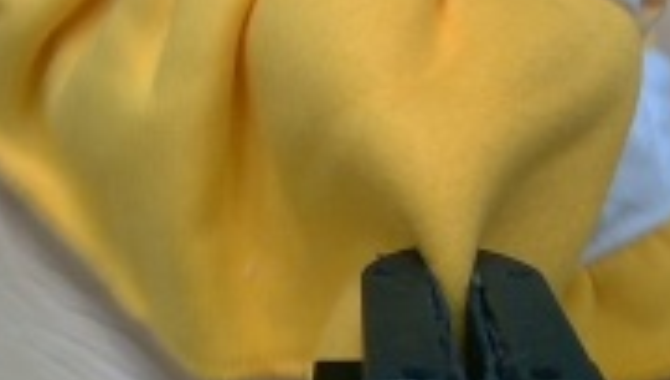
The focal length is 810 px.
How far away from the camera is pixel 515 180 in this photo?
109 mm

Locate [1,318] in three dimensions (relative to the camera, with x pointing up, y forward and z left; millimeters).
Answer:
(-31, 196, 80)

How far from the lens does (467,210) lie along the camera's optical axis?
0.329ft

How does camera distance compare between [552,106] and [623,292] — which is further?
[623,292]

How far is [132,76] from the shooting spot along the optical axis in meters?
0.166

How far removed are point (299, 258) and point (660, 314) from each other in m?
0.081

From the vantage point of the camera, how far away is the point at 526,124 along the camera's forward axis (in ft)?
0.351

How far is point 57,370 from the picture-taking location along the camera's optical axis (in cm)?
18.5

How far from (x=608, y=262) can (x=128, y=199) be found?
101mm

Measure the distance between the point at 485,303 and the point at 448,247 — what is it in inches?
0.46

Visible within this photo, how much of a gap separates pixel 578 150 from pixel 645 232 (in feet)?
0.220

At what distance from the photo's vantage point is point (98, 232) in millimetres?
187

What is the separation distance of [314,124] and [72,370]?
0.334ft

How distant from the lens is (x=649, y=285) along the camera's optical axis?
0.169 meters

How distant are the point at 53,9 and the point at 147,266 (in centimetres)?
6.6

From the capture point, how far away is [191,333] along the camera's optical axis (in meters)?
0.158

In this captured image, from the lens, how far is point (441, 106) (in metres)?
0.107

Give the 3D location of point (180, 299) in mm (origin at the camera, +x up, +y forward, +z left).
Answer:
(-21, 157, 30)

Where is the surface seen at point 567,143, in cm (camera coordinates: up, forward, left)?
(0.6, 11.4, -3.3)
